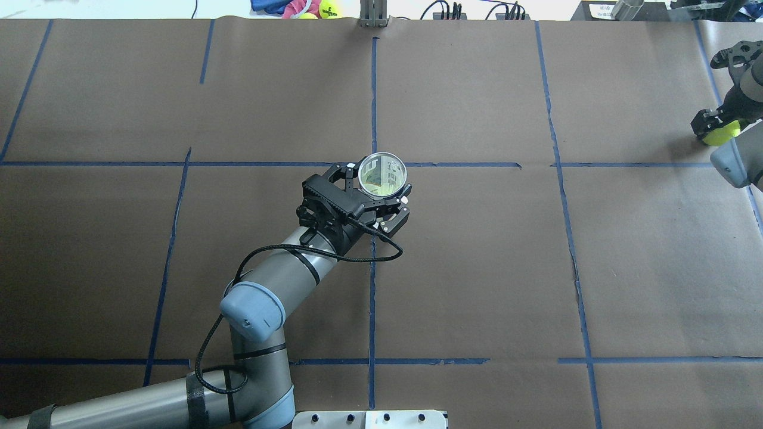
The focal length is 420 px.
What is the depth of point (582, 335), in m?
0.78
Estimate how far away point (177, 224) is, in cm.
84.6
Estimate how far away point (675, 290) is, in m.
0.81
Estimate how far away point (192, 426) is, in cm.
53.9
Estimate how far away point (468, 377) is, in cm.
74.9
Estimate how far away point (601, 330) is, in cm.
78.1
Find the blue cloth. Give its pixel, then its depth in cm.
(272, 8), 117.5 cm
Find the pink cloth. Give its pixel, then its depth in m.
(293, 9), 1.159 m
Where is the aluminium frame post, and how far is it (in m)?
(373, 13), 0.992 m
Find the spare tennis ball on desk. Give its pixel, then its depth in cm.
(328, 10), 112.0 cm
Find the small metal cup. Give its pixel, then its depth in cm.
(623, 10), 107.6 cm
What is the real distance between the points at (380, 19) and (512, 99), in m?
0.37
